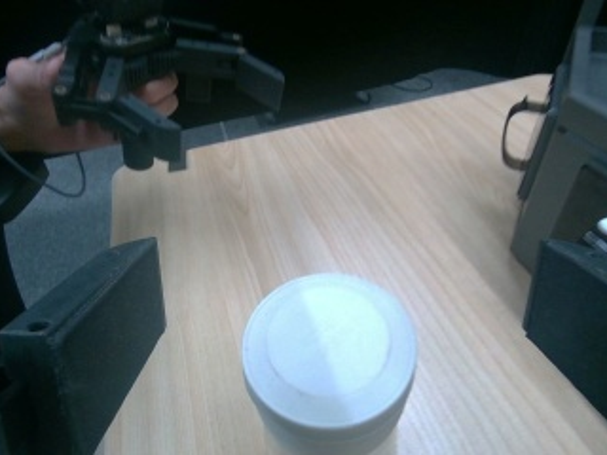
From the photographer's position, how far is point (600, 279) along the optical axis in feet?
0.256

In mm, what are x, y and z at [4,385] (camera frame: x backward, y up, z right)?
(-61, -24, -44)

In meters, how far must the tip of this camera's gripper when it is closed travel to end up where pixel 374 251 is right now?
0.264

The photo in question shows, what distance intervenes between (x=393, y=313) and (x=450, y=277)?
0.626 ft

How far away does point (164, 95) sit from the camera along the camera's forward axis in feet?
1.143

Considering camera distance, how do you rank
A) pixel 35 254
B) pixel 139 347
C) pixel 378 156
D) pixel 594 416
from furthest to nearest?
1. pixel 35 254
2. pixel 378 156
3. pixel 594 416
4. pixel 139 347

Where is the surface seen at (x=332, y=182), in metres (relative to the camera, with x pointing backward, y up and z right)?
(-0.452, 0.049, 0.032)

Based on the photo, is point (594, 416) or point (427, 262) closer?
point (594, 416)

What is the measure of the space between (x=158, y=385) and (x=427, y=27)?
65.48 inches

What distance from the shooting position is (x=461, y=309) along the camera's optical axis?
31.6 cm

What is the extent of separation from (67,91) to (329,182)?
0.262 m

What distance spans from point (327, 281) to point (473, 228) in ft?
0.810

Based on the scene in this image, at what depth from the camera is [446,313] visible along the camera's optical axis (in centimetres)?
31.4

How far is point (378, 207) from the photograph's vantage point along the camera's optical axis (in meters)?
0.415

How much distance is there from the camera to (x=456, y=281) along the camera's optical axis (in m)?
0.336

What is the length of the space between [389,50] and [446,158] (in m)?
1.298

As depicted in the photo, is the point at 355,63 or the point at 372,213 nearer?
the point at 372,213

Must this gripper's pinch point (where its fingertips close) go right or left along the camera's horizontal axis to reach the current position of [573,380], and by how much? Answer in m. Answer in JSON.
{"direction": "right", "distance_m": 0.047}

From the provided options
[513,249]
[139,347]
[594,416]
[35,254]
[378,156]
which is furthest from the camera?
[35,254]

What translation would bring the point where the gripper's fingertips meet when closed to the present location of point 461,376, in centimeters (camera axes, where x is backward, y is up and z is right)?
(-16.5, -9.4, 9.7)

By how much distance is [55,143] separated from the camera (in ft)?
1.176

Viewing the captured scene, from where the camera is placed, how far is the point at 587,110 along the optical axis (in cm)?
24.4

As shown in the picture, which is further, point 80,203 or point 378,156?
point 80,203

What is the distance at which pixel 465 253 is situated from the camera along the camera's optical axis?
0.358 m

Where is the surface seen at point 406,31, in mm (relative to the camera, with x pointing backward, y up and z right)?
(-1564, 746, 394)

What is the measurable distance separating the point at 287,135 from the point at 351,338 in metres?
0.412

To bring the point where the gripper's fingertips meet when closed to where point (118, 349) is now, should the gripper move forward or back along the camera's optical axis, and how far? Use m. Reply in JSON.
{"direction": "back", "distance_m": 0.036}
